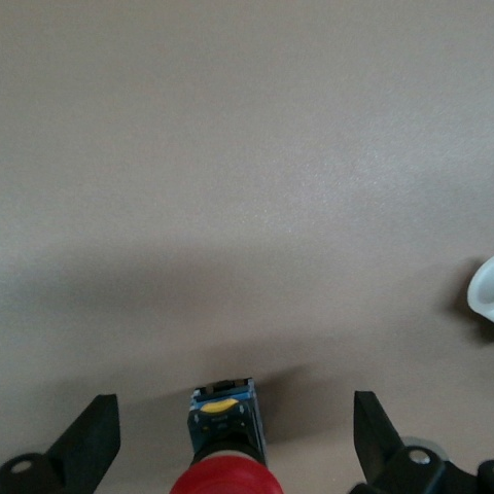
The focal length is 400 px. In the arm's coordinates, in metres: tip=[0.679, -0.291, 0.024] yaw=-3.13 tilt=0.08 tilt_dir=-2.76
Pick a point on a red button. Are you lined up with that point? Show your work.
Red button: pixel (231, 479)
Where the gripper would land: (238, 383)
Error right in the picture ≈ -0.003 m
Error up in the picture ≈ -0.012 m
Picture right, in the arm's axes = (cos(yaw), sin(yaw)) = (cos(-3.13), sin(-3.13)) = (-1.000, -0.012)
Picture up, in the arm's axes = (-sin(yaw), cos(yaw)) = (0.012, -1.000)
Move = error right · picture right + error up · picture up = -0.003 · (-1.000, -0.012) + (-0.012) · (0.012, -1.000) = (0.003, 0.012) m
New position = tip + move = (0.679, -0.291) + (0.003, 0.012) = (0.682, -0.279) m
Distance to move = √(0.003² + 0.012²) = 0.012 m
Lined up (within 0.02 m)? 0.012 < 0.02, so yes
